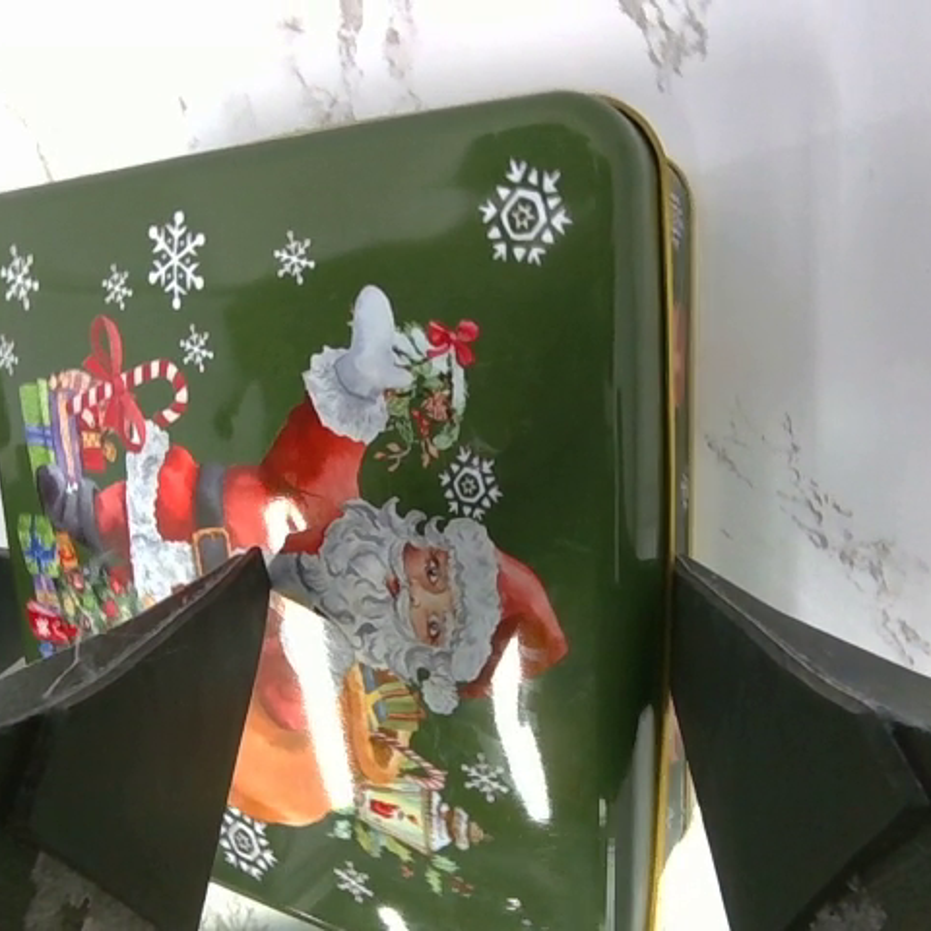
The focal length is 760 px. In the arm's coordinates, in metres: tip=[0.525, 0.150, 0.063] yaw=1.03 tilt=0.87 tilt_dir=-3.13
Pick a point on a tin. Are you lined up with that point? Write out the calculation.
Tin: at (369, 353)
Going straight down, the gripper lands at: (457, 573)
Gap right in the picture ≈ -0.008 m
Gap up in the picture ≈ 0.042 m
Picture right, in the arm's axes = (cos(yaw), sin(yaw)) = (cos(1.03), sin(1.03)) = (0.515, 0.857)
Picture up, in the arm's axes = (-sin(yaw), cos(yaw)) = (-0.857, 0.515)
Move = gap right * picture right + gap up * picture up = -0.008 * (0.515, 0.857) + 0.042 * (-0.857, 0.515) = (-0.040, 0.015) m
Goal = tip + move = (0.525, 0.150) + (-0.040, 0.015) = (0.485, 0.165) m
Distance to move = sqrt((-0.040)^2 + 0.015^2) = 0.043 m
Lined up (within 0.02 m)? 0.043 >= 0.02, so no
